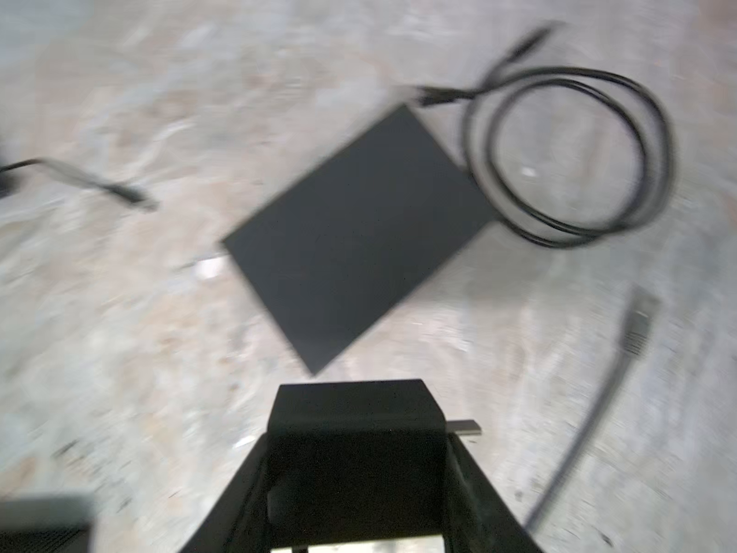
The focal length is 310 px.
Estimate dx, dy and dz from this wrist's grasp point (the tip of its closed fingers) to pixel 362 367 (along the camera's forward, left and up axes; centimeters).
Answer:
(11.9, 0.0, -0.9)

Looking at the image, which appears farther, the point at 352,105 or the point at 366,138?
the point at 352,105

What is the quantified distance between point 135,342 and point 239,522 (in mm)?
204

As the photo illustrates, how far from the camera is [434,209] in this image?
0.681ft

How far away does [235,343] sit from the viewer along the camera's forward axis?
212 millimetres

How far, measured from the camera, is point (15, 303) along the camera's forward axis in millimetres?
207

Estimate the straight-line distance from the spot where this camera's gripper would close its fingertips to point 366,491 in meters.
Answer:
0.013

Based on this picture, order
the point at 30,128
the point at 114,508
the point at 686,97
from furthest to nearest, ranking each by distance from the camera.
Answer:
the point at 686,97, the point at 30,128, the point at 114,508

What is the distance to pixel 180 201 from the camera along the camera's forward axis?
225 mm

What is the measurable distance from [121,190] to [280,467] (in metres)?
0.240

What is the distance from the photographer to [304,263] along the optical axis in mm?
197

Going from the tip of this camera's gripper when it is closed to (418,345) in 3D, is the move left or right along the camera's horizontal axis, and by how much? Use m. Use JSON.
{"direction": "right", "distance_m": 0.039}

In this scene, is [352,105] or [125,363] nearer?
[125,363]

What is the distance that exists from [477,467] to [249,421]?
0.573 feet

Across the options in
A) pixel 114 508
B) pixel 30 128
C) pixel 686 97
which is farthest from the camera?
pixel 686 97

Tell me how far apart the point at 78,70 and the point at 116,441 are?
265 millimetres

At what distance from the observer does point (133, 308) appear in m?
0.211

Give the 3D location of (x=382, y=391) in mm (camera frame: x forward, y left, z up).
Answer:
(97, -4, -33)

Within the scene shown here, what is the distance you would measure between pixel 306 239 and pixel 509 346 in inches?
6.14

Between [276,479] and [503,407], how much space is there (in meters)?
0.181

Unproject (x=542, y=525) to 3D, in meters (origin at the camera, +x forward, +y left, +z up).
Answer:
(0.206, -0.111, -0.149)

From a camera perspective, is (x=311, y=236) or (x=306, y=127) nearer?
(x=311, y=236)

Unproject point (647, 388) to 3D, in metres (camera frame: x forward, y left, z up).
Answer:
(0.223, -0.192, -0.072)

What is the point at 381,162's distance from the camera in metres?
0.211

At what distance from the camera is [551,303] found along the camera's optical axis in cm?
22.9

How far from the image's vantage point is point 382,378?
214mm

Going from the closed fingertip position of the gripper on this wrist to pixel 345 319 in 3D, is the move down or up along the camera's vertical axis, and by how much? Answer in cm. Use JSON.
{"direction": "up", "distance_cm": 2.4}
